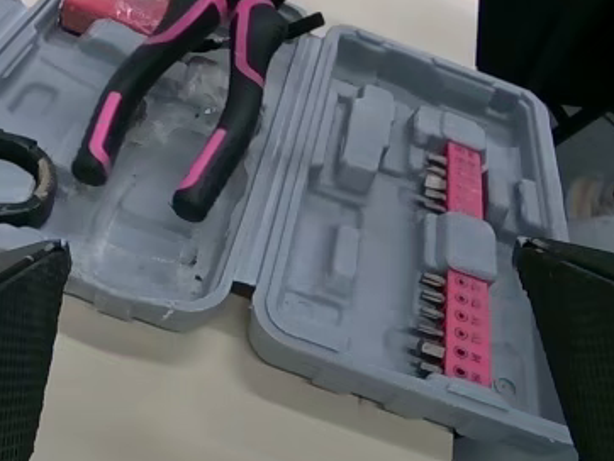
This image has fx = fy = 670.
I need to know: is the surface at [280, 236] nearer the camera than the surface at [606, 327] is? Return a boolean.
false
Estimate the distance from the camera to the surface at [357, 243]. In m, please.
0.259 meters
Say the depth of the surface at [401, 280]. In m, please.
0.258 meters
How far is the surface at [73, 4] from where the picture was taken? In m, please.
0.288 meters
